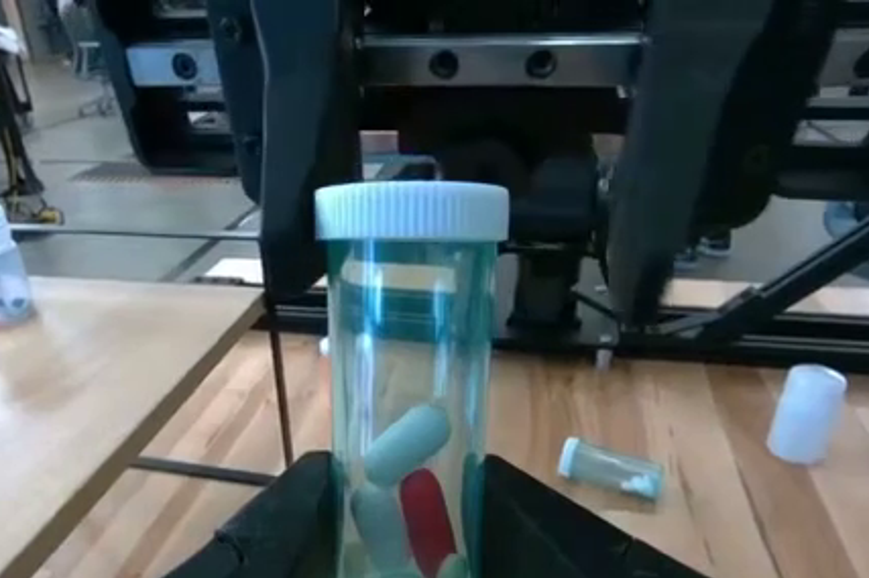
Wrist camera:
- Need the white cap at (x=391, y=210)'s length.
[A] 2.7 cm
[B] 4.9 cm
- [A]
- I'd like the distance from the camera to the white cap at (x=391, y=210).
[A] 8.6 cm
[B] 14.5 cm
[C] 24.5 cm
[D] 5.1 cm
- [A]
